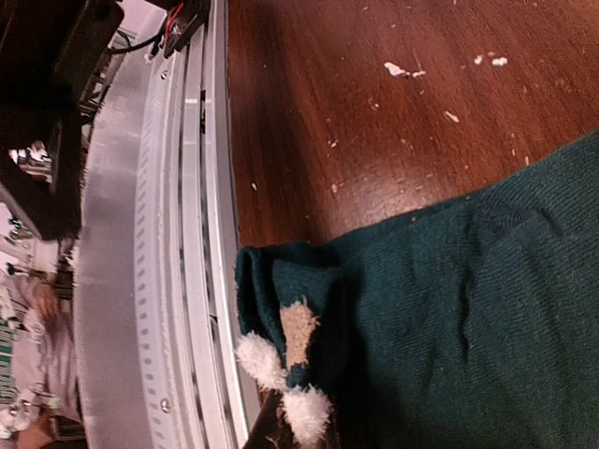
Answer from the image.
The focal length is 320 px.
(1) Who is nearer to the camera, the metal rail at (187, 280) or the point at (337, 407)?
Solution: the point at (337, 407)
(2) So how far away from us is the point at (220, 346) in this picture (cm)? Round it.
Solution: roughly 15 centimetres
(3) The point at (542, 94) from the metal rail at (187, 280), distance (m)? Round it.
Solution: roughly 0.18 metres
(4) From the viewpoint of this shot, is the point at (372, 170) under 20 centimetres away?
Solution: yes
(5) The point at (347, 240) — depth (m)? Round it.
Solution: roughly 0.10 metres
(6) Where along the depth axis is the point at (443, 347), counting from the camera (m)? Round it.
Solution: roughly 0.07 metres
